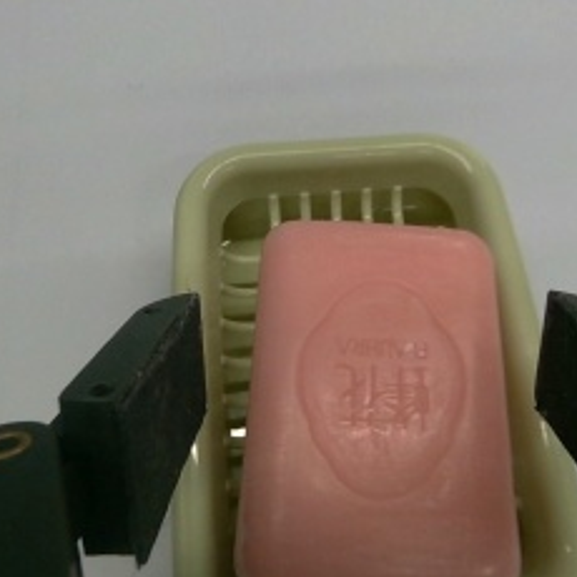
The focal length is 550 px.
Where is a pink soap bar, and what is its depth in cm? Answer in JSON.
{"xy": [377, 508], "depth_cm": 9.9}
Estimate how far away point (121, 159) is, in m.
0.179
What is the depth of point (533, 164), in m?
0.181
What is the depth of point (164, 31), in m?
0.199
